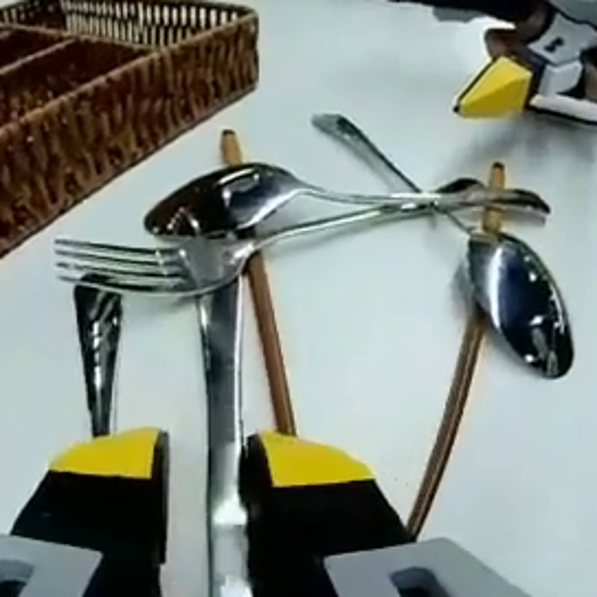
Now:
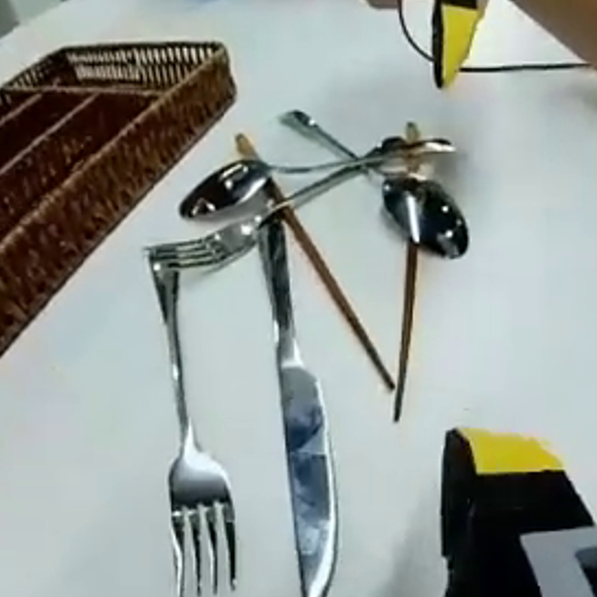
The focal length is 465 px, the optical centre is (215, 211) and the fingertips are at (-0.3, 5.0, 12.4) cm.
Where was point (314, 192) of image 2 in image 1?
[352, 227]
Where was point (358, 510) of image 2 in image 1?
out of view
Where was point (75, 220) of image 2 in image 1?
out of view
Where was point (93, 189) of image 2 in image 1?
[20, 163]
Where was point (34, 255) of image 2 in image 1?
out of view
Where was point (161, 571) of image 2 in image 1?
out of view
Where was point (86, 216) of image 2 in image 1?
[2, 200]
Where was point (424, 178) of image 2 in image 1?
[514, 241]
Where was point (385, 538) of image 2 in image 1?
out of view
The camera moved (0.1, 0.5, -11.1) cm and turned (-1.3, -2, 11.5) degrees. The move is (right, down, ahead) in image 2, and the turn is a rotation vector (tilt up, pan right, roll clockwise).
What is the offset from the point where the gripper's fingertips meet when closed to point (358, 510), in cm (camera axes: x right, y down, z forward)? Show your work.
In image 1: out of view, so can't triangulate
Depth ≈ 14.7 cm
Right of the camera ≈ 5.6 cm
Down from the camera ≈ 11.6 cm
Offset = (right, down, depth) - fingertips = (5.6, 11.6, 14.7) - (-0.3, 5.0, 12.4) = (5.9, 6.6, 2.3) cm
Between the fingers? no
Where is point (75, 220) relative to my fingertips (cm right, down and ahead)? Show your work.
In image 1: out of view, so can't triangulate
Depth ≈ 28.3 cm
Right of the camera ≈ -8.8 cm
Down from the camera ≈ 0.6 cm
Offset = (right, down, depth) - fingertips = (-8.8, 0.6, 28.3) - (-0.3, 5.0, 12.4) = (-8.5, -4.4, 15.9) cm
Between the fingers? no
